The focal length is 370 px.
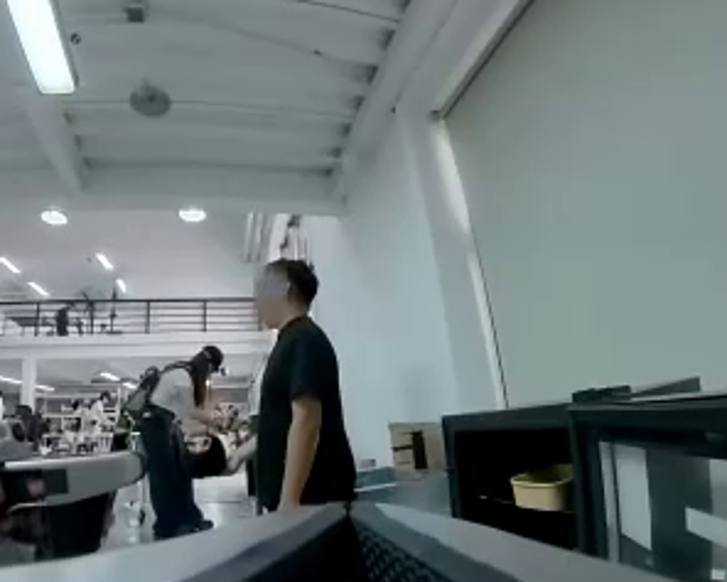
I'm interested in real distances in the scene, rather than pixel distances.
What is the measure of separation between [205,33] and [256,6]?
299mm

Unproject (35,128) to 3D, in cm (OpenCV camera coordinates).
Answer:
(-182.9, -96.5, 161.2)

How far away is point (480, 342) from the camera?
1.554 metres

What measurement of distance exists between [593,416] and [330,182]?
273.7cm

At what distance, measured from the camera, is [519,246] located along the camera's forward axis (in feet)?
4.680

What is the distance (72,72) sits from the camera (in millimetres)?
1285

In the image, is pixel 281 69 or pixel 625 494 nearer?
pixel 625 494

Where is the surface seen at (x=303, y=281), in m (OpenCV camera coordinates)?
(-0.225, -0.039, 1.380)

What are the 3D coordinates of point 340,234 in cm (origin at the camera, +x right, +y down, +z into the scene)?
(-18.3, -44.8, 291.5)

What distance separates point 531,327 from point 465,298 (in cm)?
34.0

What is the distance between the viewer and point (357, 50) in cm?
186.8

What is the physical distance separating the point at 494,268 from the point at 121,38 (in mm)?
2129

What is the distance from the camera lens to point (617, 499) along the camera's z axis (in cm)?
33.4

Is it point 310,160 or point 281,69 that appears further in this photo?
point 310,160

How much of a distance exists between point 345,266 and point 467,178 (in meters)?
1.259

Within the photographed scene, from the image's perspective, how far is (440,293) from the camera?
1578 mm

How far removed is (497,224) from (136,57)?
1.999 meters

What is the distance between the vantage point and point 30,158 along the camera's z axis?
1.988 metres

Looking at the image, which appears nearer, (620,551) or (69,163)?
(620,551)

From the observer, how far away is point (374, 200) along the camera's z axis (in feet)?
7.425

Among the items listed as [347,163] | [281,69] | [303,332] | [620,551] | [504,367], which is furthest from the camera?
[347,163]

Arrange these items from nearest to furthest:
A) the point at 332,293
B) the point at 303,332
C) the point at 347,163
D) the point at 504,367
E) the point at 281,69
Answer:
the point at 303,332, the point at 504,367, the point at 281,69, the point at 347,163, the point at 332,293

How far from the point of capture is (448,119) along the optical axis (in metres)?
1.889
